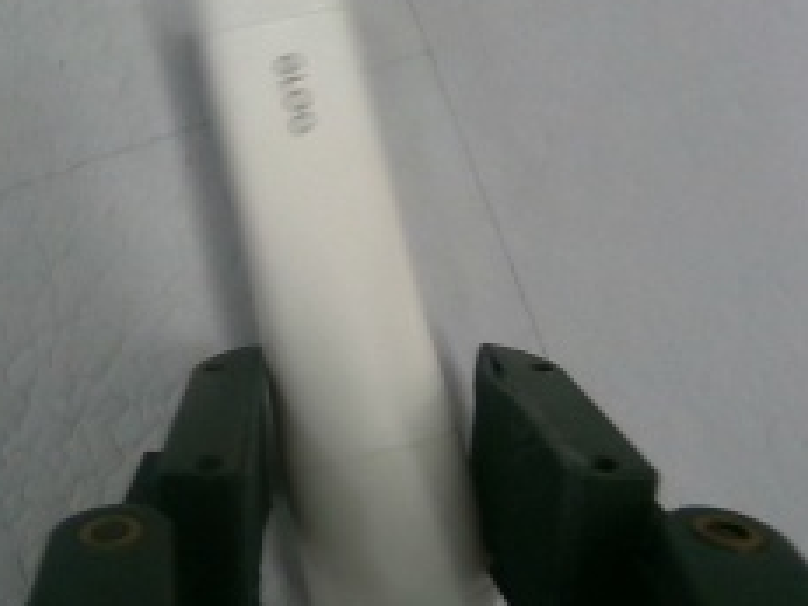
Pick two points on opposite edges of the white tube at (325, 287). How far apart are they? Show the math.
Actual size ≈ 1.8 cm
Edge pixels: (257, 301), (412, 270)
Size in pixels = √((412 − 257)² + (301 − 270)²) = 158 px
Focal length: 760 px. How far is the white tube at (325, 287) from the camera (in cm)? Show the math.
Depth = focal length × actual size / size in pixels = 760 × 1.8 / 158 = 8.7 cm
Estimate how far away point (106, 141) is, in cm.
11.3
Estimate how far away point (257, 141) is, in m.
0.088
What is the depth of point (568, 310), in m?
0.118
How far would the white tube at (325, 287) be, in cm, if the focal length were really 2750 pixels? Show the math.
Depth = focal length × actual size / size in pixels = 2750 × 1.8 / 158 = 31.3 cm
